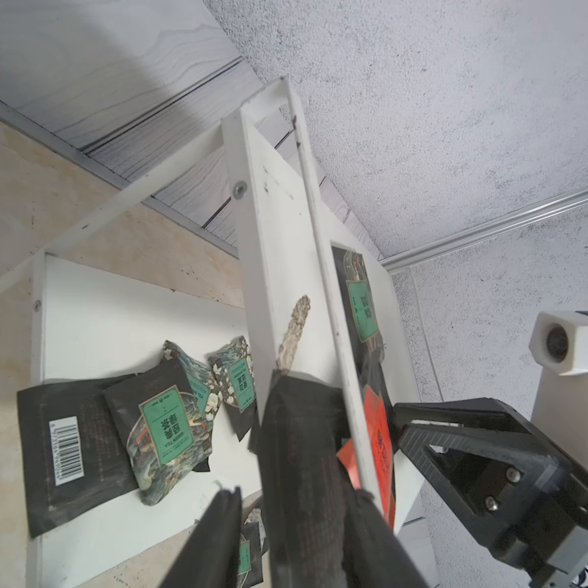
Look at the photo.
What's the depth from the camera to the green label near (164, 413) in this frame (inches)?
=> It's roughly 10.2 in from the lens.
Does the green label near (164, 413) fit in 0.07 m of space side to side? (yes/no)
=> Yes
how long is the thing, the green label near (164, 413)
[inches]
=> I make the green label near (164, 413) about 1.9 in.
